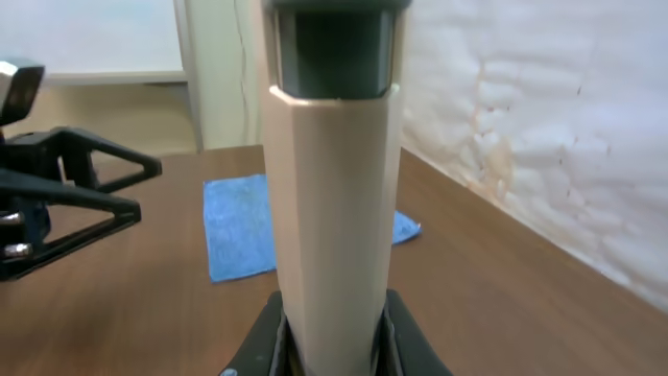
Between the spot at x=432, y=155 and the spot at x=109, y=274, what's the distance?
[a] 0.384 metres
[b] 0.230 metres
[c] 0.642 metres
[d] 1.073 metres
[c]
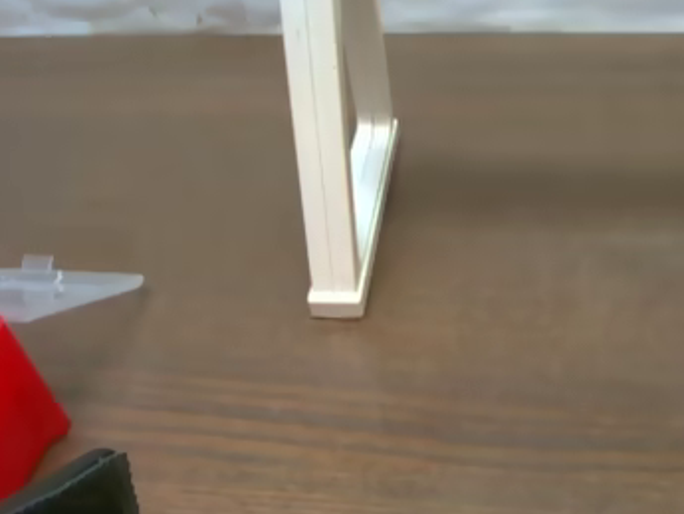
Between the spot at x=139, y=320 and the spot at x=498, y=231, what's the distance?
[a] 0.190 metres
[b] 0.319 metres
[a]
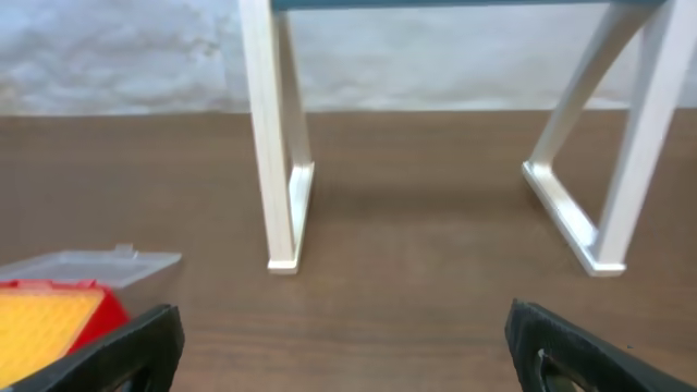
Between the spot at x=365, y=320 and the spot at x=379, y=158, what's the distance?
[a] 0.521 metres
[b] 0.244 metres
[b]
